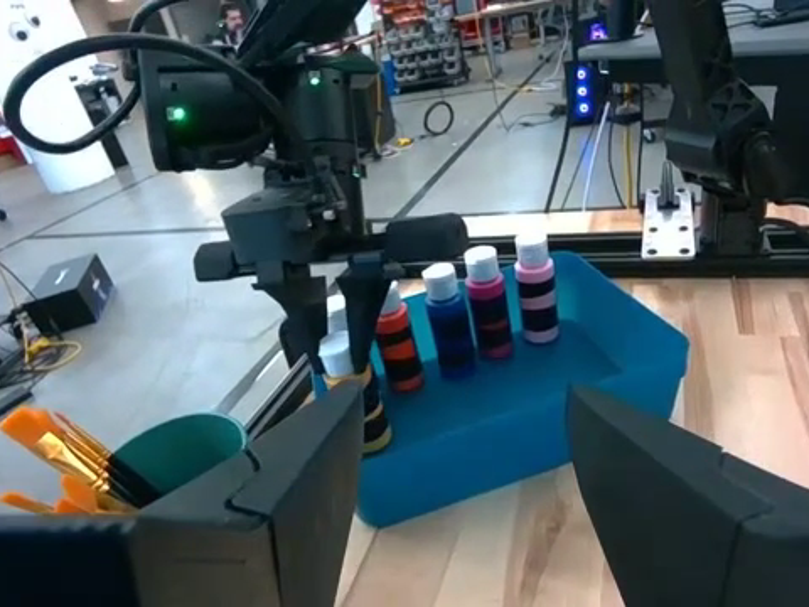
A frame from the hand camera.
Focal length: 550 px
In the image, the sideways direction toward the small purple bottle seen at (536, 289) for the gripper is right.
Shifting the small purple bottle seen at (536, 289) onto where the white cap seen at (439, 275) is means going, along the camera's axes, 3.3in to the left, 0.4in up and 1.1in back.
